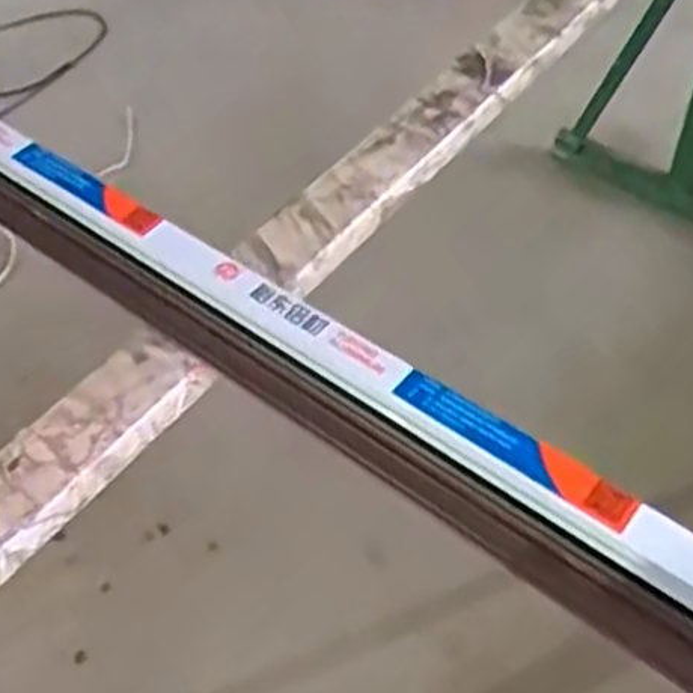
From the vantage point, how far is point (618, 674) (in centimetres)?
136.1

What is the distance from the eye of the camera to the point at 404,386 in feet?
2.06

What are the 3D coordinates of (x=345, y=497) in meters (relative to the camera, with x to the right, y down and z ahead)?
(-0.003, 0.230, 1.549)

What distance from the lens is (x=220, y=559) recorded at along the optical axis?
1.49 metres

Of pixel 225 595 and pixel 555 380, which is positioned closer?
pixel 225 595

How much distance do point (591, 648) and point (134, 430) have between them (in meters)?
0.90

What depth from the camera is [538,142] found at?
222.9 cm

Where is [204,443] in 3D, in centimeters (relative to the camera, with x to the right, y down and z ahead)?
(-22.4, 15.0, 155.7)

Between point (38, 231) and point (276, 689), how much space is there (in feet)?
2.74

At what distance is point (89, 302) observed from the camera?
1.88m

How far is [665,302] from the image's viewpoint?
2.08 meters

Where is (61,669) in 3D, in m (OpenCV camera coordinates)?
(-0.396, 0.445, 1.390)

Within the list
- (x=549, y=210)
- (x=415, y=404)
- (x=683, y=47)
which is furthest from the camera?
(x=549, y=210)

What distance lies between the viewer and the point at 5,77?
7.522 feet

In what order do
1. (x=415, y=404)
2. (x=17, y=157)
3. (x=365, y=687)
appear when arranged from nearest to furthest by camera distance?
(x=415, y=404) < (x=17, y=157) < (x=365, y=687)

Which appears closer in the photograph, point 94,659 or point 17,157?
point 17,157

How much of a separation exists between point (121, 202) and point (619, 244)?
4.876ft

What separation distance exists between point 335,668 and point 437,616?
16.0 cm

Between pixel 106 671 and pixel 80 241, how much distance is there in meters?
0.84

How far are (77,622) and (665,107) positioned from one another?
1.36m

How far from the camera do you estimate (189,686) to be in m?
1.40

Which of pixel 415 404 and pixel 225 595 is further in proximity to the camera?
pixel 225 595

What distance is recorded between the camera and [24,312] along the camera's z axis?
1.86 m
